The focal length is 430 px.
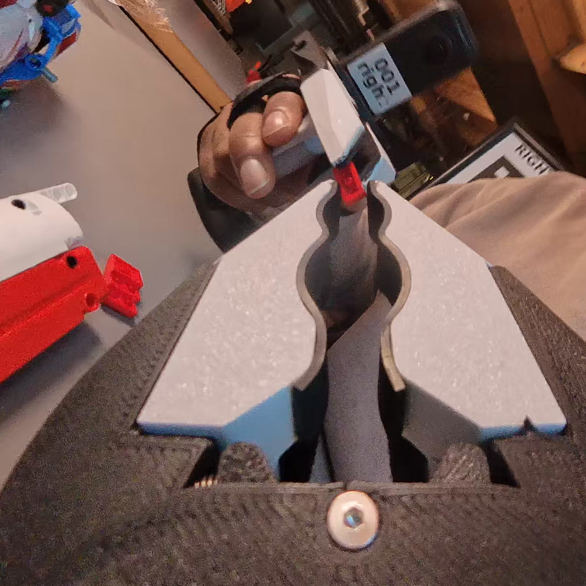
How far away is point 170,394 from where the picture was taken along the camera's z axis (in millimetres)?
75

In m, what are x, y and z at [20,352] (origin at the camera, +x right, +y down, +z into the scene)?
(-0.077, 0.015, 0.143)

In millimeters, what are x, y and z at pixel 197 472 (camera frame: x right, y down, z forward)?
(-12, 23, 66)

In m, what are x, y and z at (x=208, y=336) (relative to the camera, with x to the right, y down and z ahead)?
(-0.014, 0.007, 0.084)

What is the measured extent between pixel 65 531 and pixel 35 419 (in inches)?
3.94

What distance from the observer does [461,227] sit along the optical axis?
351 millimetres

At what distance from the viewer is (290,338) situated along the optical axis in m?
0.081

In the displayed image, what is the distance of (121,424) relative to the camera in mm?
72

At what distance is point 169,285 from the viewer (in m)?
0.257

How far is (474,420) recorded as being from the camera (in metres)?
0.065

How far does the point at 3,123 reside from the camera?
0.723ft

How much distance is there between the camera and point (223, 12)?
2.770 meters

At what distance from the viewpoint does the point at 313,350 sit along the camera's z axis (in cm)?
7.8
